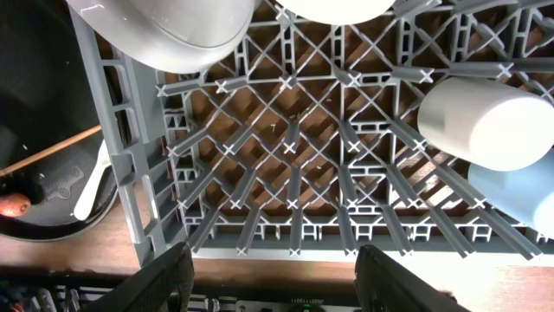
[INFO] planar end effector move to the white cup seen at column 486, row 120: Right by 14 centimetres, up by 1 centimetre.
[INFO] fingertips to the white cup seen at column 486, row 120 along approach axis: 11 centimetres.
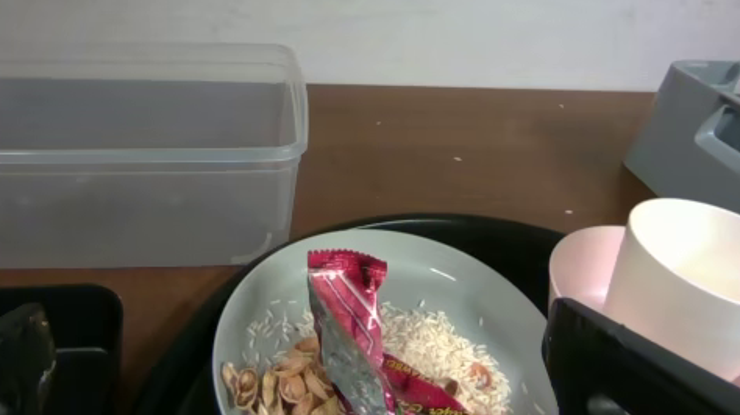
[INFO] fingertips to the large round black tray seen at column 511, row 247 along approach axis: 22 centimetres.
